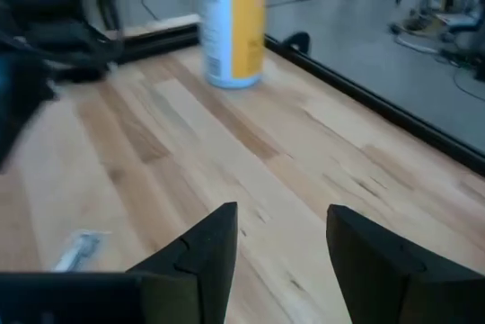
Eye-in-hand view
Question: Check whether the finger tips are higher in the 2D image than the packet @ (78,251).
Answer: Yes.

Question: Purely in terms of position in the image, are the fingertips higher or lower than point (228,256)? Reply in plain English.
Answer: In the image, the fingertips appear higher than point (228,256).

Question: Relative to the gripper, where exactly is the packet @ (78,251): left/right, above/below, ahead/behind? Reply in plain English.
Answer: Relative to the gripper's fingertips, the packet @ (78,251) is positioned 7.4 in to the left, 5.1 in down and 5.8 in forward.

